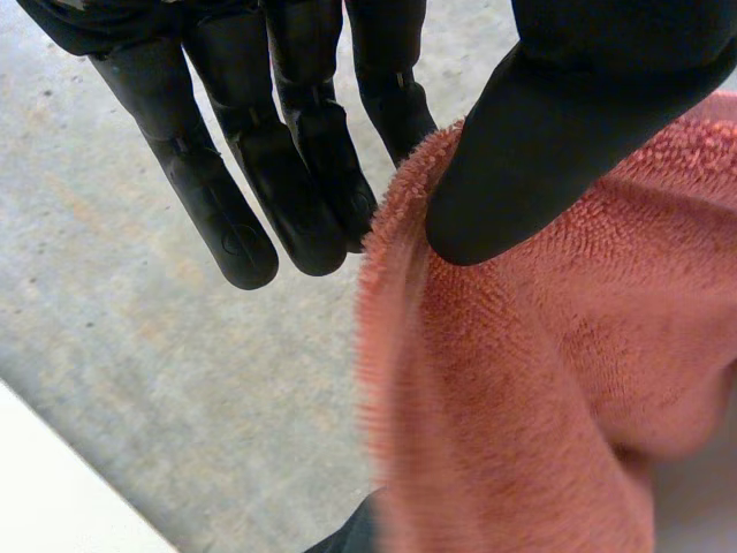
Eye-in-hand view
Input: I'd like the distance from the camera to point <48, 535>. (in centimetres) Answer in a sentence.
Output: Point <48, 535> appears at a camera distance of 55.1 centimetres.
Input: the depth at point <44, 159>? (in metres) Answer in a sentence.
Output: In camera coordinates, point <44, 159> has a depth of 0.612 metres.
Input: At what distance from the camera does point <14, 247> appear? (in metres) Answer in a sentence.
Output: The z-distance from the camera to point <14, 247> is 0.600 metres.
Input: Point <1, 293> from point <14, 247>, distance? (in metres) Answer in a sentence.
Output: Point <14, 247> lies at a distance from point <1, 293> of about 0.063 metres.
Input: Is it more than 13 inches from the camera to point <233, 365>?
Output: yep
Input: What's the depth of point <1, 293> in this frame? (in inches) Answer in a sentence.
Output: Along the camera's viewing axis, point <1, 293> is 23.4 inches out.
